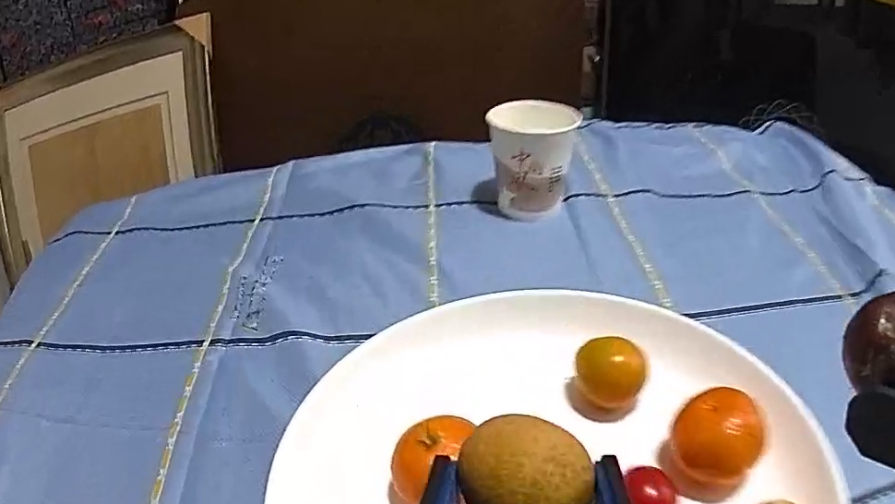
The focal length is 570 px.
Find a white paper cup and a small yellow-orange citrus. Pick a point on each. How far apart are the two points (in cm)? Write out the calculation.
White paper cup: pixel (531, 174), depth ≈ 42.6 cm
Small yellow-orange citrus: pixel (611, 369), depth ≈ 28.0 cm
Difference in the image plane ≈ 14.6 cm
Depth difference = 42.6 - 28.0 = 14.6 cm
Total distance = √(difference in the image plane² + depth difference²) = √(14.6² + 14.6²) = 20.6 cm
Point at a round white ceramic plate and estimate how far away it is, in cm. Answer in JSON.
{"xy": [309, 463], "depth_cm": 23.8}
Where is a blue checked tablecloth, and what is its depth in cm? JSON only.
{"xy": [115, 372], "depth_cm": 30.7}
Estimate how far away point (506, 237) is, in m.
0.440
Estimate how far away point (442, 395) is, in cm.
29.6
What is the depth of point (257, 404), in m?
0.299
